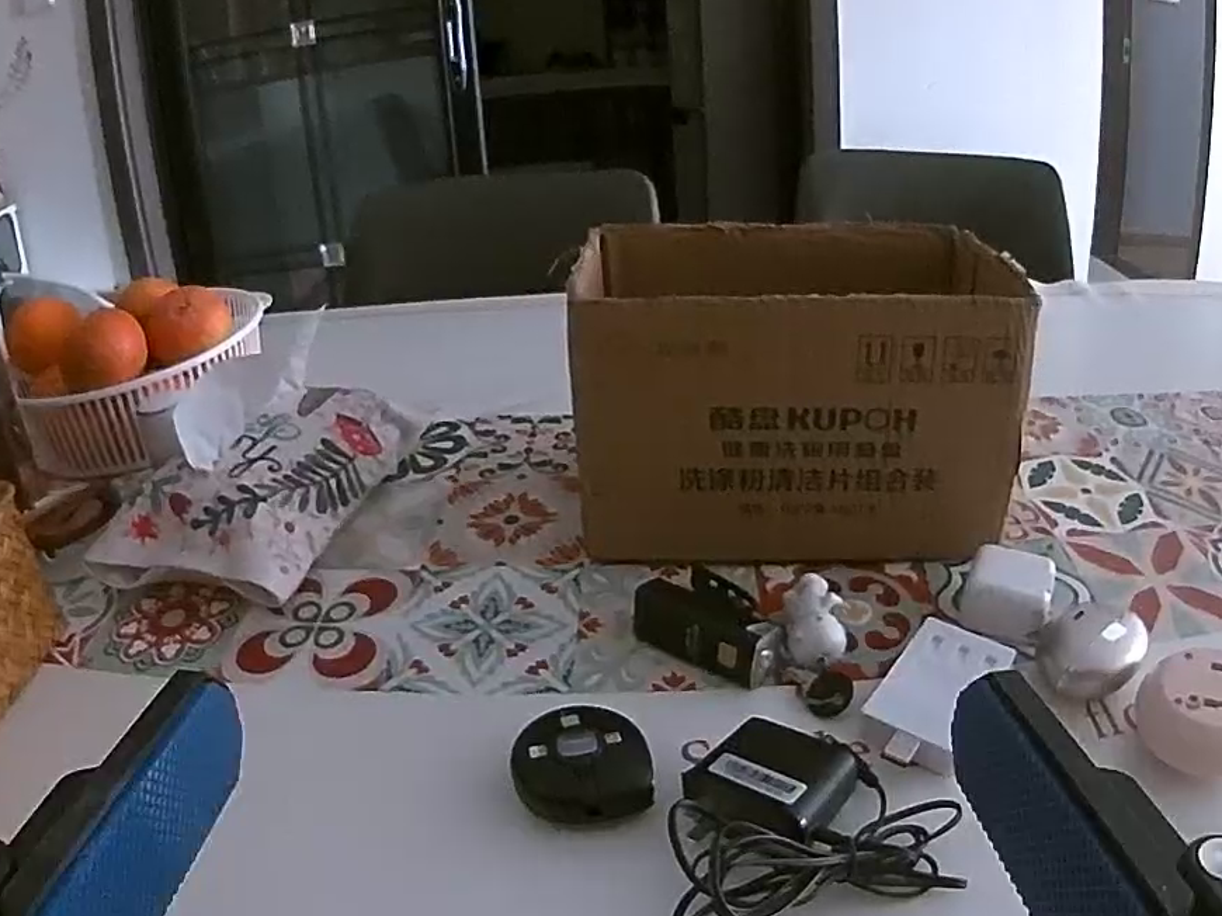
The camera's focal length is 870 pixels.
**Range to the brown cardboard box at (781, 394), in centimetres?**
40.1 centimetres

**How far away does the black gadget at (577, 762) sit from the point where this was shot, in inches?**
12.2 inches

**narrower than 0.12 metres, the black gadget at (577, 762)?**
Yes

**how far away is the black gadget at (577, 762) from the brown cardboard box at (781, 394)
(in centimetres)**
19.4 centimetres

